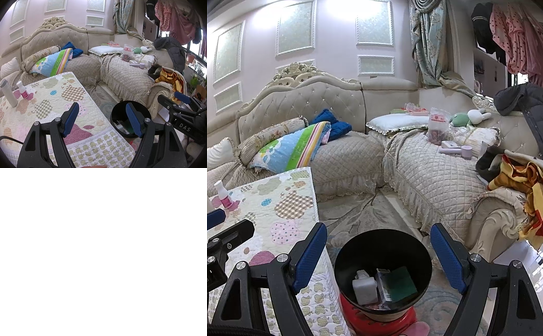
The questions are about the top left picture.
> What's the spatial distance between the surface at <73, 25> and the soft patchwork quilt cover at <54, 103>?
65.5 in
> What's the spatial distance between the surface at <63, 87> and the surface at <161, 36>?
138.9 in
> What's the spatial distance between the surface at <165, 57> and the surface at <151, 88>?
28.8 in
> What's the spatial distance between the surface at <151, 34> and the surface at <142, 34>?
49.8 in
